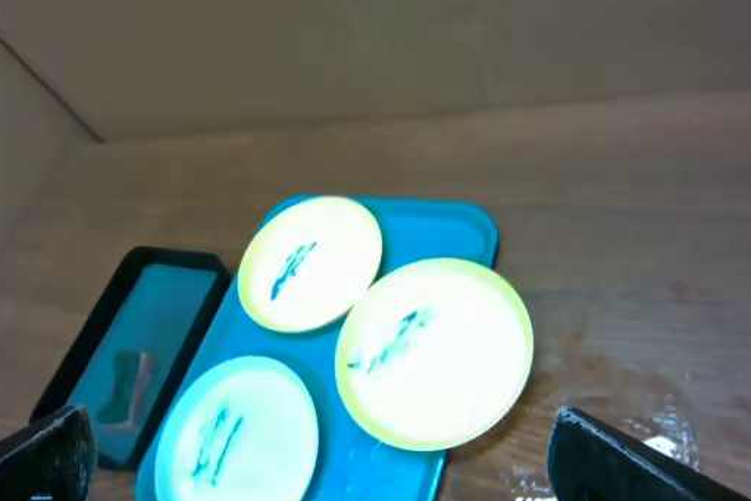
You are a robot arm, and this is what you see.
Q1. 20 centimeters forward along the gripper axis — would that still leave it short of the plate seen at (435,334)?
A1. Yes

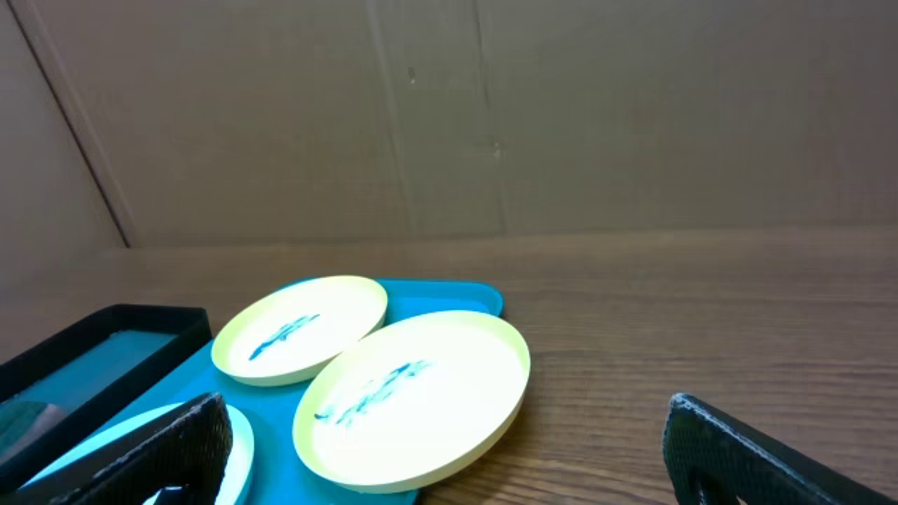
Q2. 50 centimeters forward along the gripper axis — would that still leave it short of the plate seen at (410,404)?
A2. No

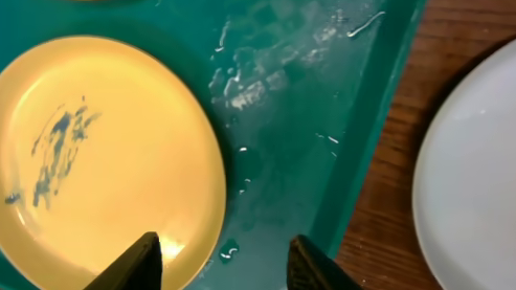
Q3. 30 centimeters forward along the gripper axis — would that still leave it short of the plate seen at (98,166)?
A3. No

